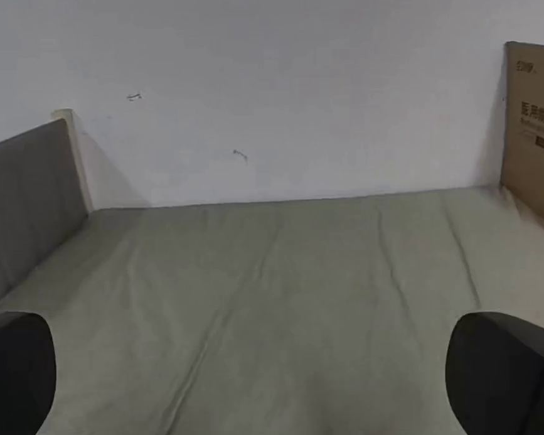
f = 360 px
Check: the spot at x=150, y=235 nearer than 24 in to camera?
no
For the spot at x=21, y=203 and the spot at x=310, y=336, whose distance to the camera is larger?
The spot at x=21, y=203 is the farther one.
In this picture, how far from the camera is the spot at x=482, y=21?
Maybe 35.7 in.
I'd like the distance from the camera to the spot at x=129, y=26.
It's about 37.5 in away.
